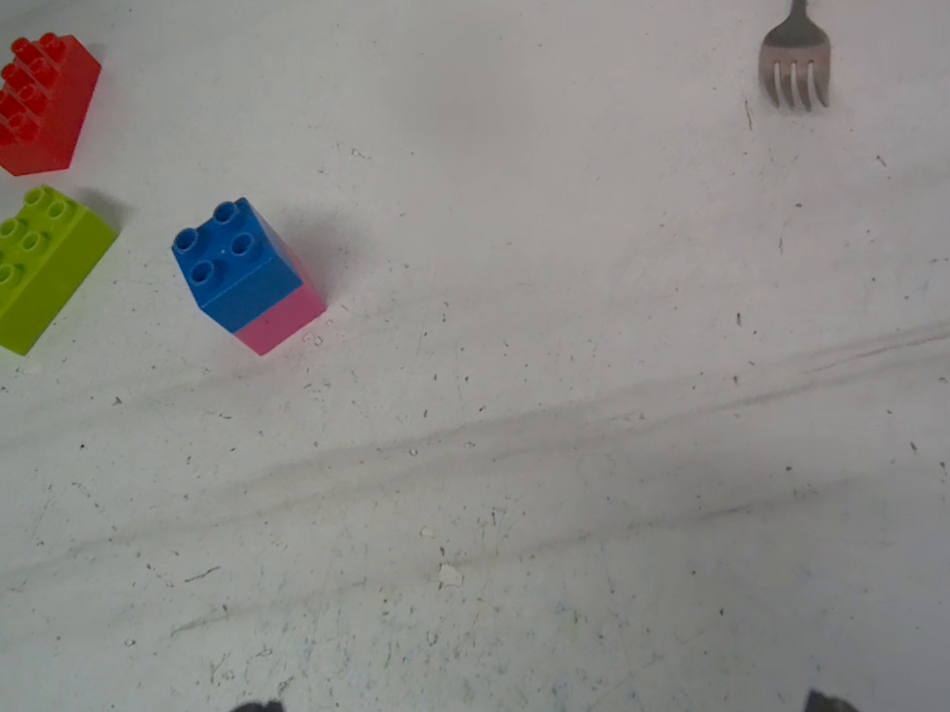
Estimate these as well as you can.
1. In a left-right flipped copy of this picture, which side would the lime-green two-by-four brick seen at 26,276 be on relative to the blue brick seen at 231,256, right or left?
Right
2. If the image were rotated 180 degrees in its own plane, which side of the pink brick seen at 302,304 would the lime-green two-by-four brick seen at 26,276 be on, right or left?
Right
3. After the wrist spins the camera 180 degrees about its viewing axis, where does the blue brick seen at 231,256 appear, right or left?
Right
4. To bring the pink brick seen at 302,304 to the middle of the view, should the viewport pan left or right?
Left
